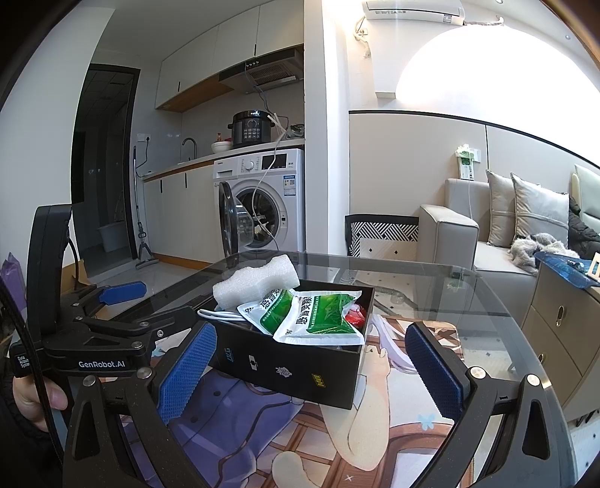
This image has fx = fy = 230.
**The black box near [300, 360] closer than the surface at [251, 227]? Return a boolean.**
true

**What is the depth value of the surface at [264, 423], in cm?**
16.4 cm

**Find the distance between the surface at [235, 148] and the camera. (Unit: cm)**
133.3 cm

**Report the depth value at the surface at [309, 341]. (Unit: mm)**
171 mm

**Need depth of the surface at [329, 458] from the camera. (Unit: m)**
0.130 m

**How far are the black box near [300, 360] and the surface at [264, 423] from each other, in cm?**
7.1 cm

